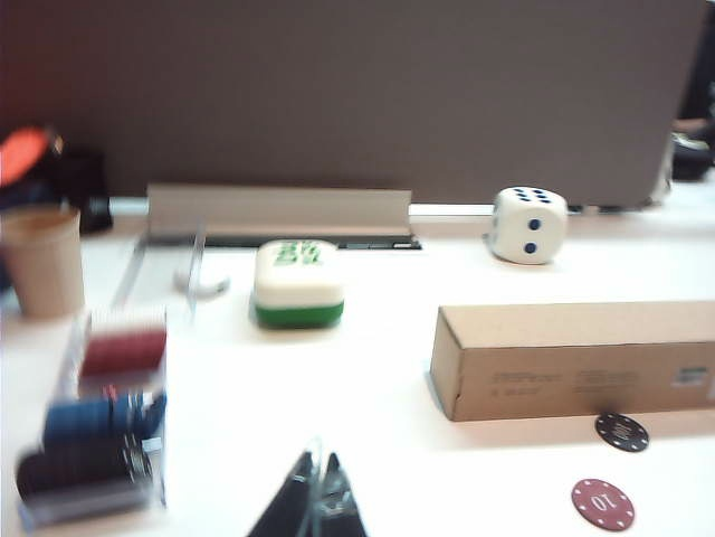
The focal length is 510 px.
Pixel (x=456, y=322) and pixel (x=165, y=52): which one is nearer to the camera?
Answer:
It's pixel (x=456, y=322).
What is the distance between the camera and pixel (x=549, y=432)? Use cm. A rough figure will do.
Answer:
Pixel (x=549, y=432) sits about 39 cm away.
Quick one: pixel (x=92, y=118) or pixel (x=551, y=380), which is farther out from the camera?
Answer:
My answer is pixel (x=92, y=118).
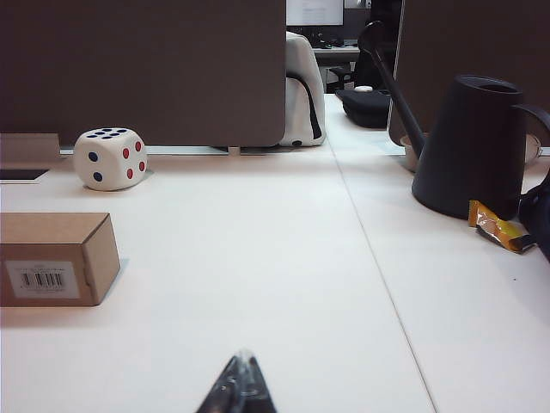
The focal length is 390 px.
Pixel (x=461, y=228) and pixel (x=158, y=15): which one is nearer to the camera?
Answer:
It's pixel (x=461, y=228).
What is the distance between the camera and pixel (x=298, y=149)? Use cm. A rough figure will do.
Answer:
Pixel (x=298, y=149) sits about 82 cm away.
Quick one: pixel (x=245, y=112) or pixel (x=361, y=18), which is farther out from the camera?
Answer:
My answer is pixel (x=361, y=18).
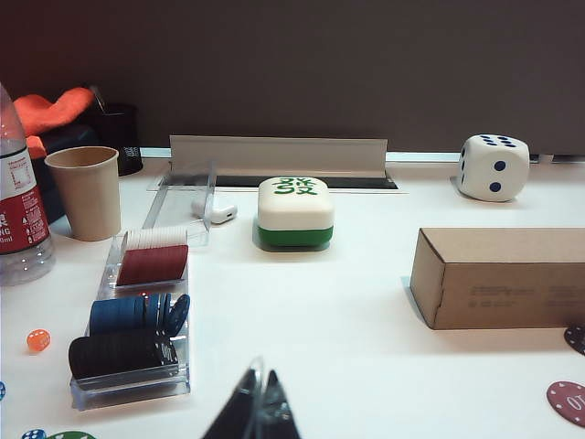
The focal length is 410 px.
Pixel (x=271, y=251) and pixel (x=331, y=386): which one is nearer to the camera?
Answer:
It's pixel (x=331, y=386).
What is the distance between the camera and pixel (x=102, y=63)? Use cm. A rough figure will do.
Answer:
Pixel (x=102, y=63) sits about 67 cm away.
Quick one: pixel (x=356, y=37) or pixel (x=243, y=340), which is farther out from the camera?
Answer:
My answer is pixel (x=356, y=37).
